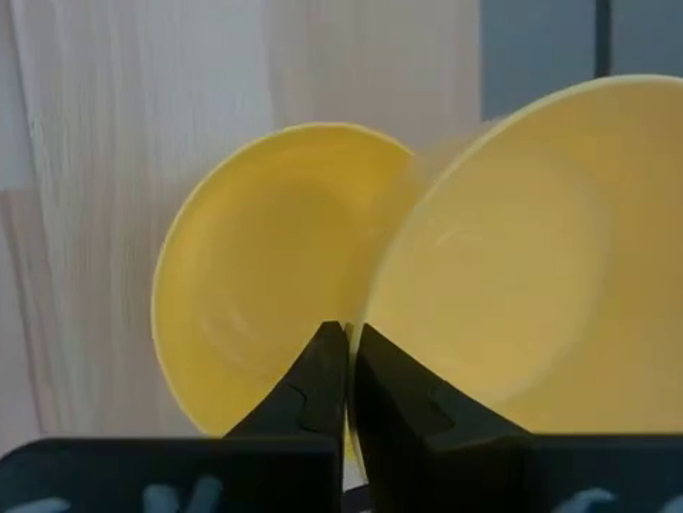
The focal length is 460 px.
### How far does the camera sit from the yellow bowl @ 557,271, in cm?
15.6 cm

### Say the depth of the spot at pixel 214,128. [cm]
17.8 cm

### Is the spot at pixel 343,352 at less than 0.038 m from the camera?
no

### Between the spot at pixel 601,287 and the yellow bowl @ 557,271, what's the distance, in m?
0.017 m

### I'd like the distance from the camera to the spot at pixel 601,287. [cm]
16.0 cm

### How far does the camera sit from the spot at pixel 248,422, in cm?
6.1 cm

